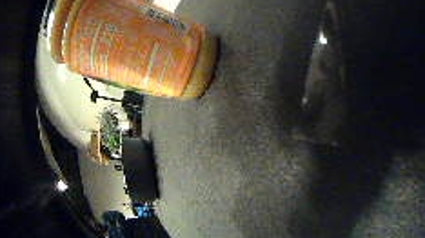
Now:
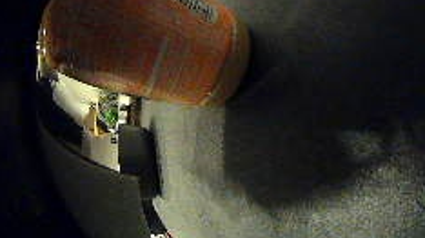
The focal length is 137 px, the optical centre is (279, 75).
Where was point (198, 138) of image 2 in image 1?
[174, 126]
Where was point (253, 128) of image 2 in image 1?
[194, 107]
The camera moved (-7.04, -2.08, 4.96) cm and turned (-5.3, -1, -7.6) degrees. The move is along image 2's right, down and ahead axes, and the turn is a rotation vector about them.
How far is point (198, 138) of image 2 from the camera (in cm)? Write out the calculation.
Match in image 1: (174, 126)
Lens distortion: too large to triangulate
Depth ≈ 10.3 cm
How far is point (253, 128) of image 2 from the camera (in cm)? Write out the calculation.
Match in image 1: (194, 107)
Lens distortion: too large to triangulate
Depth ≈ 7.5 cm
